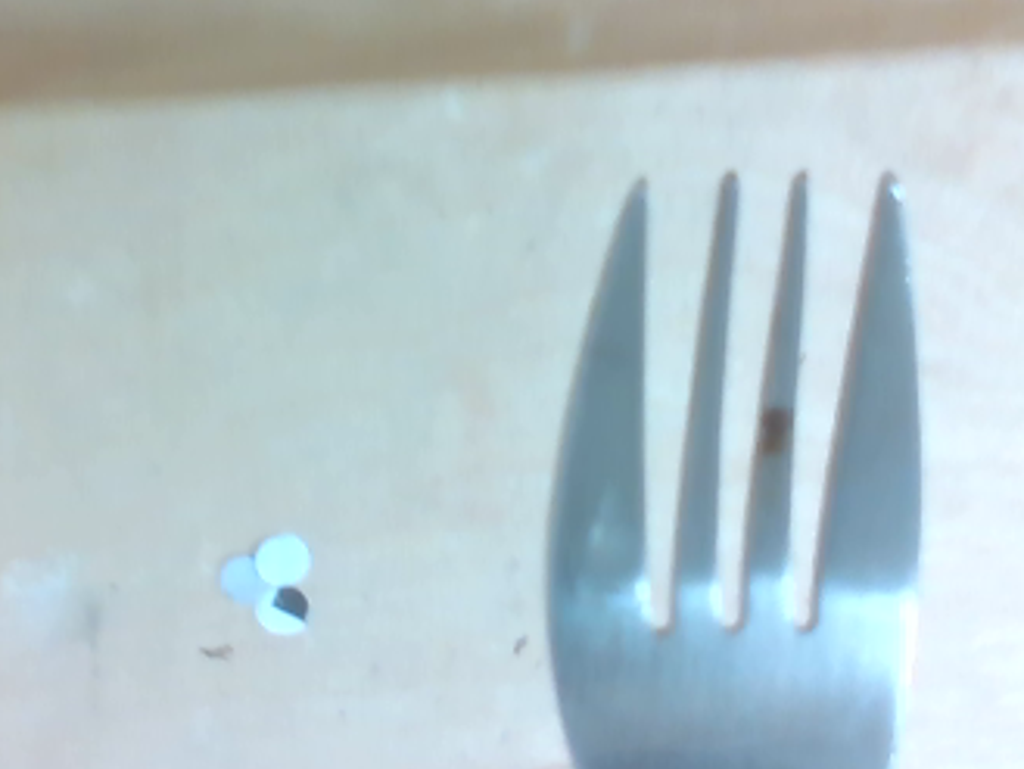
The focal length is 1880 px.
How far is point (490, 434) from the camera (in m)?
0.319
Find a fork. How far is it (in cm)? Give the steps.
Pixel: (732, 748)
Edges: (549, 624), (913, 624)
Size in the image = 913 - 549 = 364 px
Physical size ≈ 6.1 cm
Distance from the camera = focal length × physical size / size in the image = 1880 × 6.1 / 364 = 31.5 cm
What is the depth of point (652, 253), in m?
0.320
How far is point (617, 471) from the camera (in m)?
0.319
